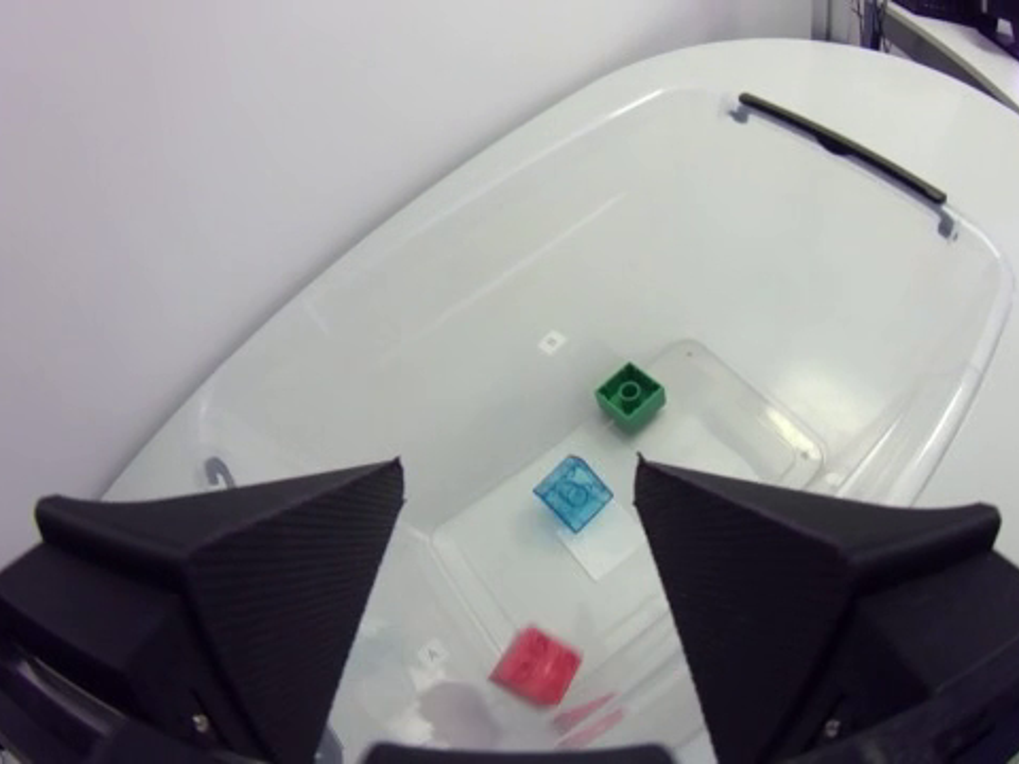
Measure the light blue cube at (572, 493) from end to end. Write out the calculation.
Real size ≈ 3.3 cm
Opposite edges: (555, 511), (594, 472)
Apparent size = sqrt((594 - 555)^2 + (511 - 472)^2) = 55 px
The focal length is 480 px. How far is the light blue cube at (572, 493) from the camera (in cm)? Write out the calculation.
Depth = focal length * real size / apparent size = 480 * 3.3 / 55 = 28.8 cm
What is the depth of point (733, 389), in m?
0.296
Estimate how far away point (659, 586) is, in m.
0.239
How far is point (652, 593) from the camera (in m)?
0.238
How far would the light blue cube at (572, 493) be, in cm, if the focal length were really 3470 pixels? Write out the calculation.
Depth = focal length * real size / apparent size = 3470 * 3.3 / 55 = 208.2 cm
